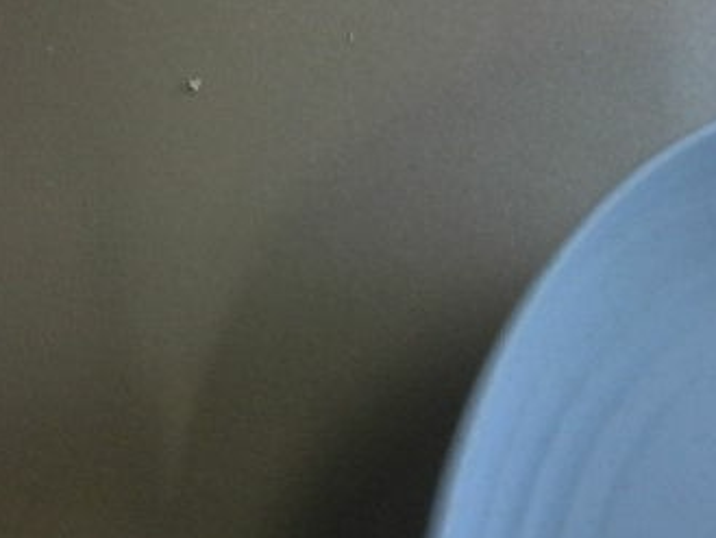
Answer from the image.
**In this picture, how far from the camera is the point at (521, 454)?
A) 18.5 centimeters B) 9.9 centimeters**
A

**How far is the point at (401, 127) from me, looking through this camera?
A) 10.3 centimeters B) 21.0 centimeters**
B

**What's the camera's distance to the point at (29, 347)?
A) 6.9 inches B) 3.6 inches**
A

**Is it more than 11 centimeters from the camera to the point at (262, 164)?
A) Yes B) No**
A

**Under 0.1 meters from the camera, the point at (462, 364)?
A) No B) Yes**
A

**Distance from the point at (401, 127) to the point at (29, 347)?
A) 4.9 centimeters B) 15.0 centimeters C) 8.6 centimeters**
C

